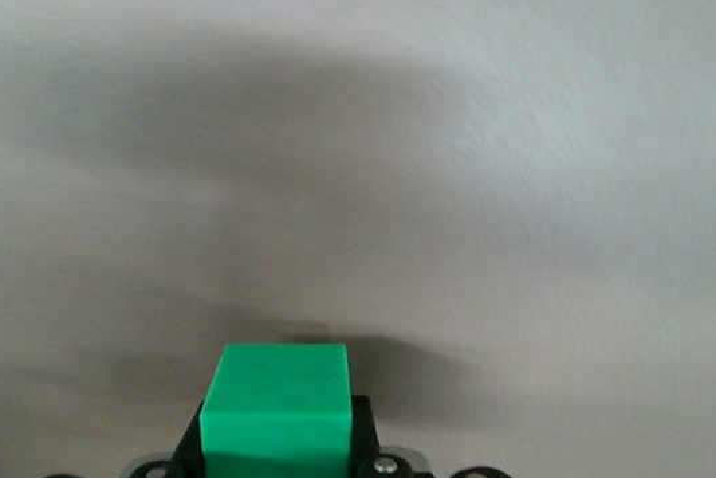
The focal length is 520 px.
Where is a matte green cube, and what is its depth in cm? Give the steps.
Position in the image: (278, 454)
Edges: (200, 439), (350, 439)
Span in pixels = 350 − 200 = 150 px
True span ≈ 3.5 cm
Distance = focal length × true span / span in pixels = 520 × 3.5 / 150 = 12.1 cm
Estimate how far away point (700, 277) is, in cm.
15.4
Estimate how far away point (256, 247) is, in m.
0.164
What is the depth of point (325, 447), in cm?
12.1
